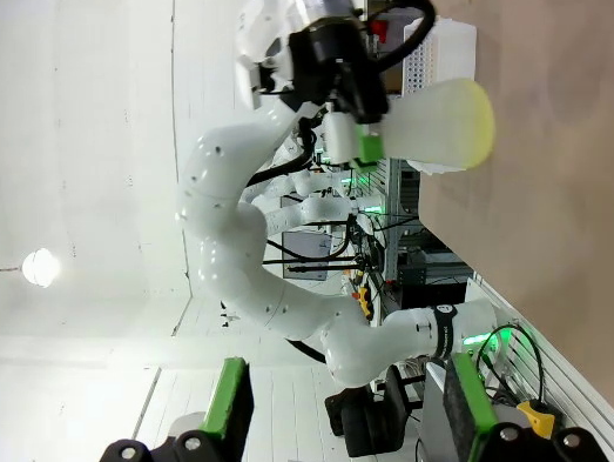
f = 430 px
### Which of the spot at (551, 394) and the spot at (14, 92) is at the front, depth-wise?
The spot at (551, 394) and the spot at (14, 92) differ in depth, and the closer of them is the spot at (551, 394).

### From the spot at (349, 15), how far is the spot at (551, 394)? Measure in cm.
From the spot at (349, 15) to the spot at (551, 394) it is 71.3 cm.

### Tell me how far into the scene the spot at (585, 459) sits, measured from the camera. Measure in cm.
The photo places the spot at (585, 459) at a depth of 7.4 cm.

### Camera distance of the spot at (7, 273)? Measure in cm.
The depth of the spot at (7, 273) is 521.9 cm.

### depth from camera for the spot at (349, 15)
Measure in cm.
The estimated depth of the spot at (349, 15) from the camera is 42.9 cm.

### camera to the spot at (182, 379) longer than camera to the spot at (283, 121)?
Yep.

